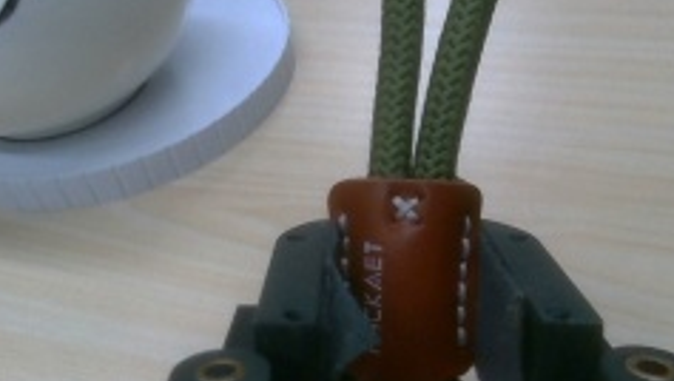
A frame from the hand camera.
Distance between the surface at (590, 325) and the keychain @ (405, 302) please 1.0 in.
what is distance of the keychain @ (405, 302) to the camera 3.4 in.
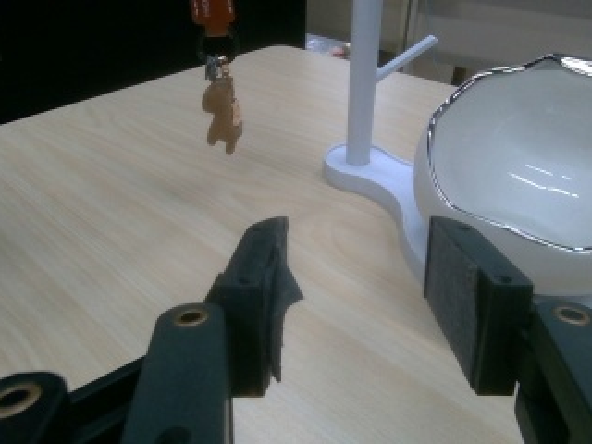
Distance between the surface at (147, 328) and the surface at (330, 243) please 4.9 in.
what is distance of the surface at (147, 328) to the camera 8.8 in.
